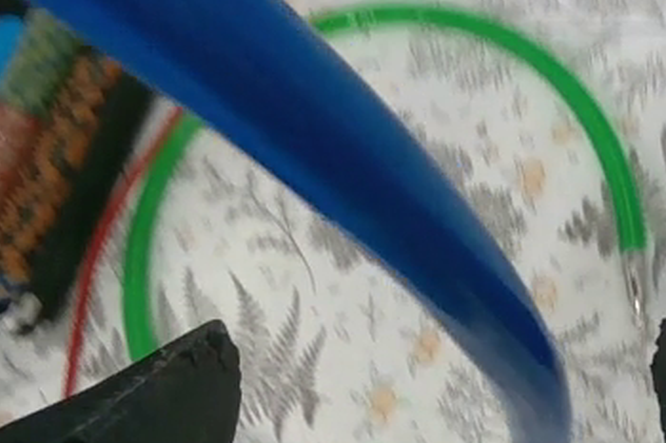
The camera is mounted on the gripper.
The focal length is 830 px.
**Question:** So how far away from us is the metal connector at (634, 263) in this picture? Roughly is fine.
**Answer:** About 15 inches.

